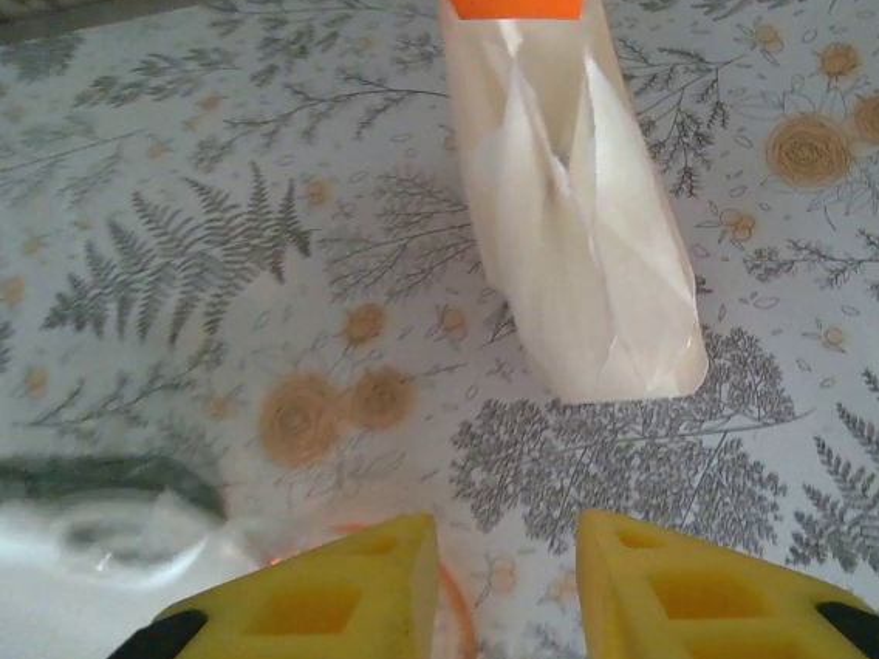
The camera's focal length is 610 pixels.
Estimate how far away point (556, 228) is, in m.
0.194
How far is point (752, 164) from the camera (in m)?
0.299
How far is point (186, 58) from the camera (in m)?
0.367
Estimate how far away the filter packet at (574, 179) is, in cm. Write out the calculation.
Real size ≈ 6.0 cm
Endpoints: (471, 214), (649, 155)
Size in pixels = √((649 − 471)² + (214 − 155)²) = 188 px
Depth = focal length × real size ÷ size in pixels = 610 × 6.0 ÷ 188 = 19.5 cm
